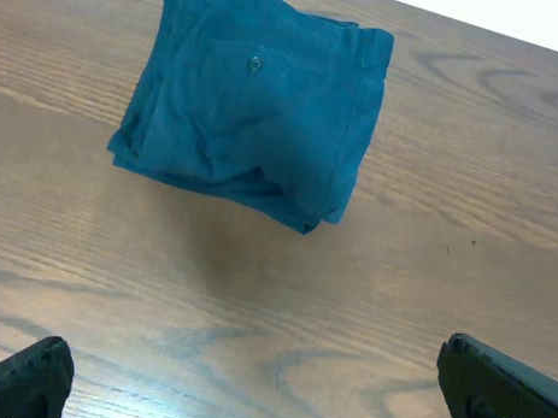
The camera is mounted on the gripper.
- axial distance tip to the navy fabric @ (242, 133): 326 millimeters
- hand lateral shift for the navy fabric @ (242, 133): Left: 15 millimeters
